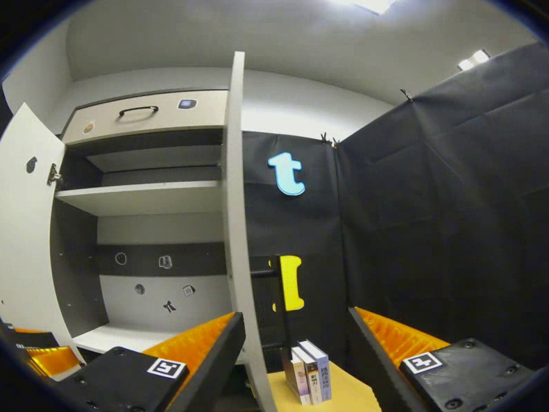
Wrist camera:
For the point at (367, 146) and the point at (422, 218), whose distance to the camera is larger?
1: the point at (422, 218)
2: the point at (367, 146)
2
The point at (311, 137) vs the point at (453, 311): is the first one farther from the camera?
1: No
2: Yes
2
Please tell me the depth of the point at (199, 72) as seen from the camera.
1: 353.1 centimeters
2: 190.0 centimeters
2
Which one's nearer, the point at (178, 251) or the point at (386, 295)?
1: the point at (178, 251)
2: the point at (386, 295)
1
